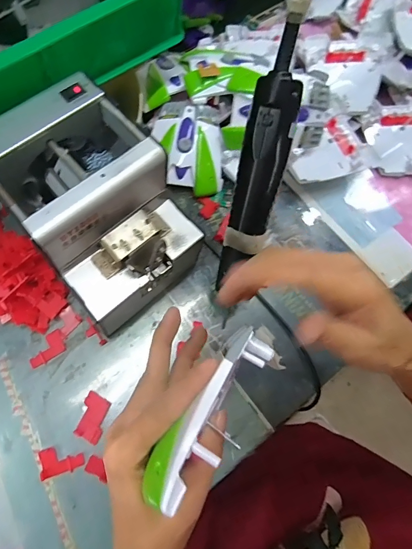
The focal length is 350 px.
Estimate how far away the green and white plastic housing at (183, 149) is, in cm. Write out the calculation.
Opposite edges: (196, 105), (196, 196)
Actual size ~ 11.0 cm
Apparent size = 196 - 105 = 91 px
Distance = focal length * actual size / apparent size = 350 * 11.0 / 91 = 42.3 cm
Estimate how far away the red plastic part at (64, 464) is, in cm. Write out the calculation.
Opposite edges: (39, 469), (84, 455)
Actual size ~ 4.2 cm
Apparent size = sqrt((84 - 39)**2 + (469 - 455)**2) = 47 px
Distance = focal length * actual size / apparent size = 350 * 4.2 / 47 = 31.3 cm
